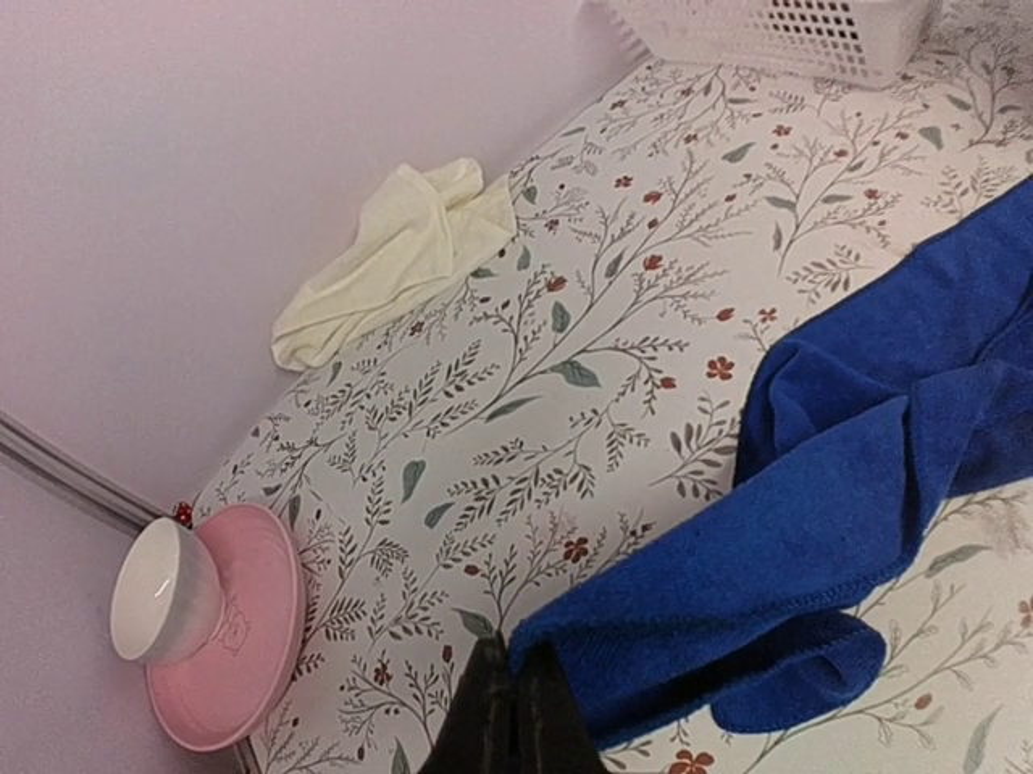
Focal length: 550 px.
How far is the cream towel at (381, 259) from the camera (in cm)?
51.6
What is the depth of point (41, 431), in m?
0.390
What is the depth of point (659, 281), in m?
0.355
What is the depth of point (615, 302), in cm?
36.4
